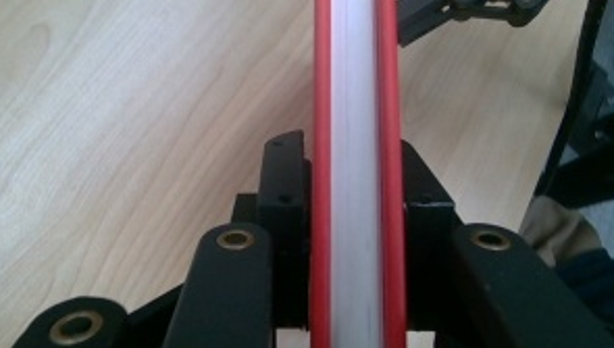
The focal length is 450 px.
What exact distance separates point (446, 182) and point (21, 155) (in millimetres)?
282

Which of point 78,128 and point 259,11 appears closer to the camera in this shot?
point 78,128

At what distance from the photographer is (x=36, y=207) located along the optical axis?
0.773 feet

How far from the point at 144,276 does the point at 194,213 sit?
1.76 inches

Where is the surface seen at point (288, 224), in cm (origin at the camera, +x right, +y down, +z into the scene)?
(-0.4, 0.9, 8.4)

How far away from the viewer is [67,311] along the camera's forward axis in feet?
0.202

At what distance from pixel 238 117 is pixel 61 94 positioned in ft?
0.340

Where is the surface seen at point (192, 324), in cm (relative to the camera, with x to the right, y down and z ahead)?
(-1.4, 1.9, 5.6)

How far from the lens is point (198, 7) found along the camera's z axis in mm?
292

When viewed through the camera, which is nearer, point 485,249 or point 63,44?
point 485,249

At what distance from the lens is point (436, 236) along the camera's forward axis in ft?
0.273

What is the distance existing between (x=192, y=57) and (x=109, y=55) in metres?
0.050

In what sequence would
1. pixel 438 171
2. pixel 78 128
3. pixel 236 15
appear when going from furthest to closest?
1. pixel 438 171
2. pixel 236 15
3. pixel 78 128

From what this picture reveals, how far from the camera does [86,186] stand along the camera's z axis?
0.247 m

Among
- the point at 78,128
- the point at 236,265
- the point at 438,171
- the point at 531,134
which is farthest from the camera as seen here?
the point at 531,134

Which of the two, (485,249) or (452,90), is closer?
(485,249)

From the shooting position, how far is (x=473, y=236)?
0.078 m

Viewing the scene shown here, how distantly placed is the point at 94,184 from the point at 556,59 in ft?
1.323

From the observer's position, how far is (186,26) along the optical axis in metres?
0.286

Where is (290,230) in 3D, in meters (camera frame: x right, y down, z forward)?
(-0.003, 0.010, 0.084)

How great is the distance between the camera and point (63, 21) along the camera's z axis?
0.257 meters

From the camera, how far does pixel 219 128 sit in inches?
11.17

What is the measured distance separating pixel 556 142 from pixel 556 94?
0.141 feet
